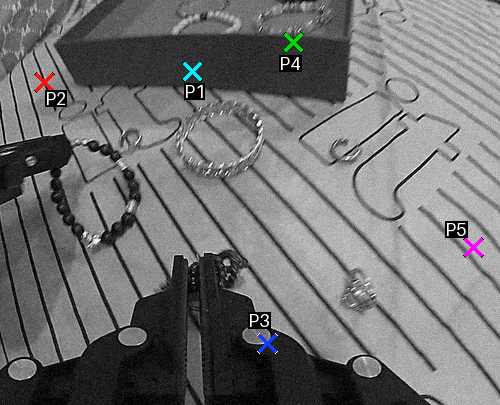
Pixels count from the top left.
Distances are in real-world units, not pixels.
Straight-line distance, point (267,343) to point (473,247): 0.148 m.
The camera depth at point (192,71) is 0.246 m.
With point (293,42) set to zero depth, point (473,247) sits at -0.036 m.
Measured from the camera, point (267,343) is 0.077 m away.
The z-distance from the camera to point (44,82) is 0.303 m.
